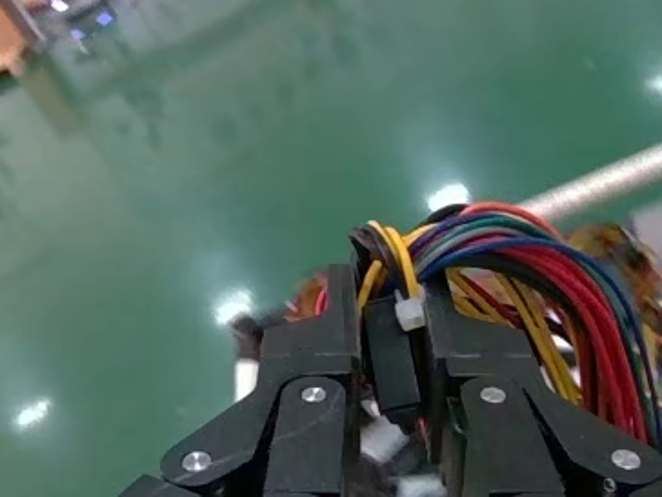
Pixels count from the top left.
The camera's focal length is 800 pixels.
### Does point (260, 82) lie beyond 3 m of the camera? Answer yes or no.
yes

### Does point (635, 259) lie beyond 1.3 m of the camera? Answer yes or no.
no

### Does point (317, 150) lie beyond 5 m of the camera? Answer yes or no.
no

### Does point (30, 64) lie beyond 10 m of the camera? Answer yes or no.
no

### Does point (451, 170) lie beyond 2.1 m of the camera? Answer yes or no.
yes

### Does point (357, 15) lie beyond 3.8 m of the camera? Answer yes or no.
yes

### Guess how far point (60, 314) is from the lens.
3.57 m

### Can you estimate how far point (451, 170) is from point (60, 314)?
1.85 m

